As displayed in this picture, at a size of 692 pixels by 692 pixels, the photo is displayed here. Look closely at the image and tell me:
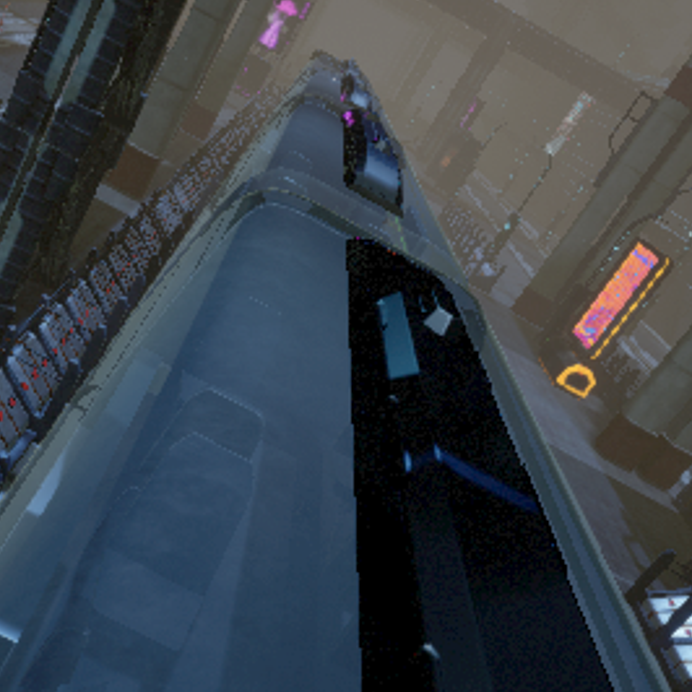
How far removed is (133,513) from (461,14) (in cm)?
6292

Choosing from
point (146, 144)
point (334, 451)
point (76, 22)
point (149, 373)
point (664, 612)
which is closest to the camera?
point (149, 373)

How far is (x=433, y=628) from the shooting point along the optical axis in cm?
191

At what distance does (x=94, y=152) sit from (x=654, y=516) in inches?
610

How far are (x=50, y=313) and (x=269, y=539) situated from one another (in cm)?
722

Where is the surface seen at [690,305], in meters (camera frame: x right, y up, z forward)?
(18.06, 2.21, 47.63)

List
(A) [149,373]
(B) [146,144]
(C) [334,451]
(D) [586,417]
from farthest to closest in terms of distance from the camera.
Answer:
(D) [586,417] → (B) [146,144] → (C) [334,451] → (A) [149,373]

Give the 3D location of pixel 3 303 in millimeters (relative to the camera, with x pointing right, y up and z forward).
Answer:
(-4768, 591, 10964)

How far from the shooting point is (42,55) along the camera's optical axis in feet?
32.1

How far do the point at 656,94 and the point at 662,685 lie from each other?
56.2 meters

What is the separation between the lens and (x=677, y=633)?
581 inches

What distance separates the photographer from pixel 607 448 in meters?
22.6

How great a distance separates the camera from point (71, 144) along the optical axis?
33.3 feet

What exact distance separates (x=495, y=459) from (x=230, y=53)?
93.6 feet

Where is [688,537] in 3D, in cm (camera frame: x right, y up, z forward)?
(782, -447, 2092)

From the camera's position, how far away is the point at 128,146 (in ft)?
64.6

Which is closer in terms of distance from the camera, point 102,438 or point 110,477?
point 102,438

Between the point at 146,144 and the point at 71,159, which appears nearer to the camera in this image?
the point at 71,159

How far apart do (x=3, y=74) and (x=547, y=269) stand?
794 inches

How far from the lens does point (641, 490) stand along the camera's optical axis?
22134mm

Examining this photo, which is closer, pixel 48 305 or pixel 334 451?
pixel 334 451

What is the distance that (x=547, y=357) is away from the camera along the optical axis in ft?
91.3

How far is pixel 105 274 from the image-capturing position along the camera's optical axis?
45.5ft
